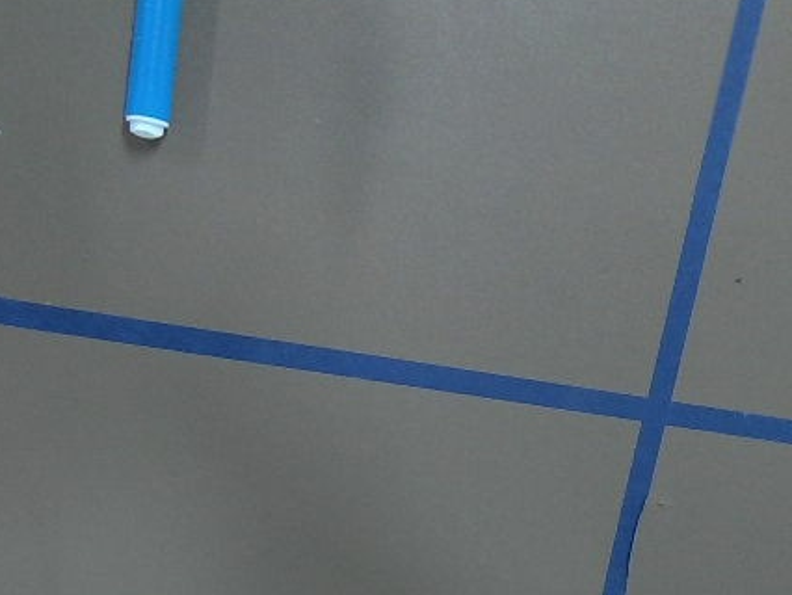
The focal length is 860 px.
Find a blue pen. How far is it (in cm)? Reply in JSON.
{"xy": [162, 69], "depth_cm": 30.3}
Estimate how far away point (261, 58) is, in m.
0.315
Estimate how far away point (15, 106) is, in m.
0.311
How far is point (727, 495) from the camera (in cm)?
35.9
